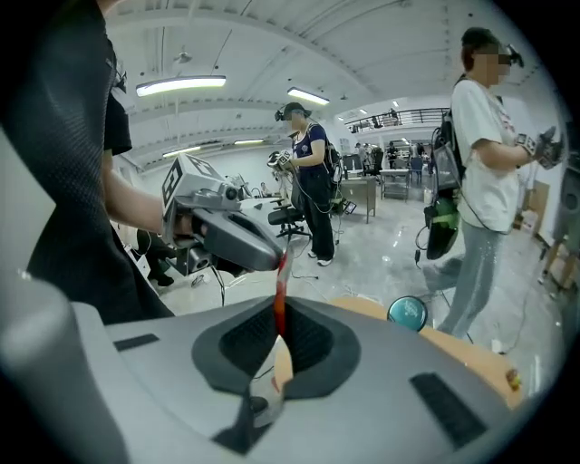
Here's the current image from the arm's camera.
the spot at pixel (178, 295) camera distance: 1.35 meters
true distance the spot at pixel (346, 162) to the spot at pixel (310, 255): 3.37 meters
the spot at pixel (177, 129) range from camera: 2.26 meters
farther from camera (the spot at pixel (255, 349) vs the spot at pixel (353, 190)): The spot at pixel (353, 190)
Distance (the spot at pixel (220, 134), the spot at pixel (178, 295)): 4.12 meters
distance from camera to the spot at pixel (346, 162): 3.61 meters
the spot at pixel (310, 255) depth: 1.69 meters
